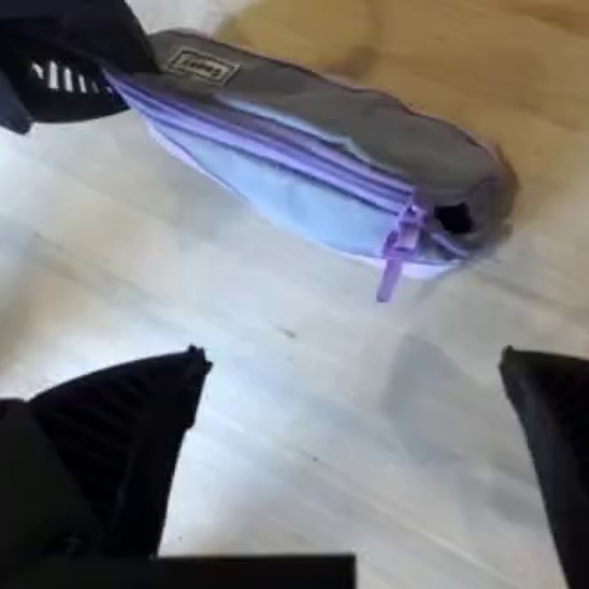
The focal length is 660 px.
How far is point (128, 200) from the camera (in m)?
0.437
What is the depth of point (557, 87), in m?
0.346
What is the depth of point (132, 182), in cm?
43.6
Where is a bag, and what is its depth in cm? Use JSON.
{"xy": [362, 172], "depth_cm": 29.7}
